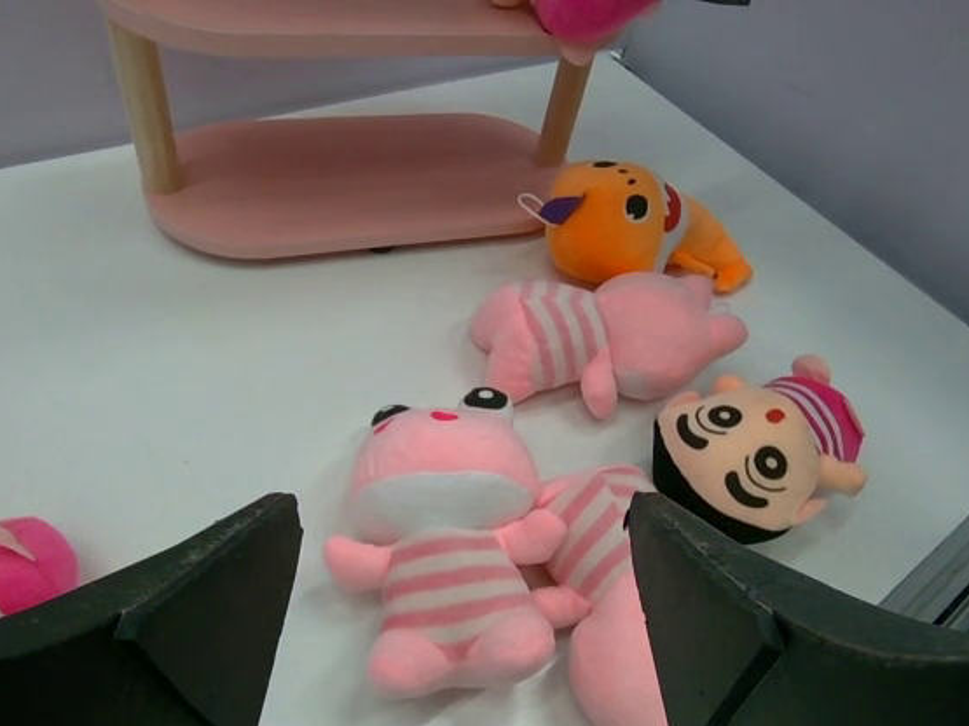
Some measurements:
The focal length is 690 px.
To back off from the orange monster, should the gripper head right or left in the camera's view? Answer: left
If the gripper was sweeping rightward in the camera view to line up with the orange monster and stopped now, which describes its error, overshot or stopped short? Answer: stopped short
